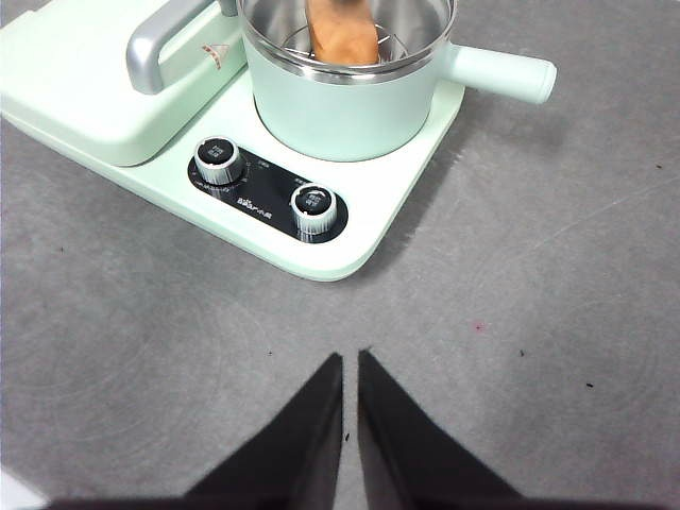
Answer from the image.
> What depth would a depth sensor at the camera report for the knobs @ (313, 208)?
0.344 m.
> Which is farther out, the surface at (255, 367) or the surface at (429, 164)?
The surface at (429, 164).
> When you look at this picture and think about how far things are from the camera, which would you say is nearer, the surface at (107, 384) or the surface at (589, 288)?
The surface at (107, 384).
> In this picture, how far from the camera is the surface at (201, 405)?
0.345 m.
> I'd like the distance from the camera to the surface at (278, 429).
0.084 m.
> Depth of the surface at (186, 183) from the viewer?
0.370 m.
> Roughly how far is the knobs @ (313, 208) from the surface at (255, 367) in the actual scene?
0.127 m.
